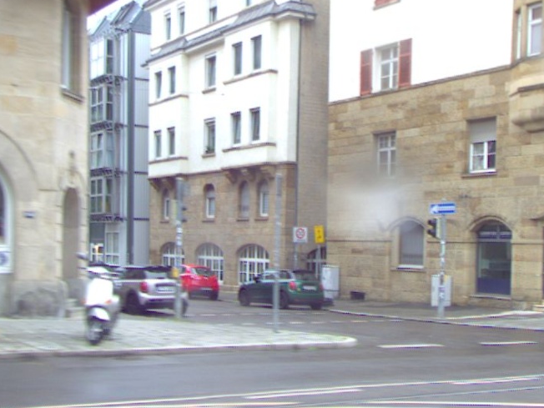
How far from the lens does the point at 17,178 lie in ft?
51.8

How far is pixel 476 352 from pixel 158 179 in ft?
117

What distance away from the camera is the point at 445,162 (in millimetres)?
29478

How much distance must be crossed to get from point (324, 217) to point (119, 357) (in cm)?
2444

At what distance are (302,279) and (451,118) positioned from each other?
24.2 feet

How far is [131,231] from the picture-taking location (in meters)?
51.2

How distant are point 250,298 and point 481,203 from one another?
9.28m

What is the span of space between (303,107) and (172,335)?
26.1m

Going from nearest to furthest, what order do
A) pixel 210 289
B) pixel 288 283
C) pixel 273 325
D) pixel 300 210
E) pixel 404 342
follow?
1. pixel 404 342
2. pixel 273 325
3. pixel 288 283
4. pixel 300 210
5. pixel 210 289

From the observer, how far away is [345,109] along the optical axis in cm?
3398

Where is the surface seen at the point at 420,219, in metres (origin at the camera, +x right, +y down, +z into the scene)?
(5.33, 0.55, 30.31)

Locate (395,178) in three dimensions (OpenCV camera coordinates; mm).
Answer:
(4573, -888, 31451)

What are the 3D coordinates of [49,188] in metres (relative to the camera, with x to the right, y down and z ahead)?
(-4.45, -0.30, 16.20)

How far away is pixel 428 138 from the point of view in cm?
3010

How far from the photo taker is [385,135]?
106 ft

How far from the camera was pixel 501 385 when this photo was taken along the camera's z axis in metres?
9.24

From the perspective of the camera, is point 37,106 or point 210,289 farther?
point 210,289

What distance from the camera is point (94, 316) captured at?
12056mm

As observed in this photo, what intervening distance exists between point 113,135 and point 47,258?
36993mm

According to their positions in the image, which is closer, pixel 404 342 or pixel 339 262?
pixel 404 342

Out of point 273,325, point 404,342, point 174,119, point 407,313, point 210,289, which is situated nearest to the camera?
point 404,342

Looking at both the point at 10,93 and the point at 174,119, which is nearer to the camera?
the point at 10,93

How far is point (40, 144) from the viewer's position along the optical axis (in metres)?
16.0
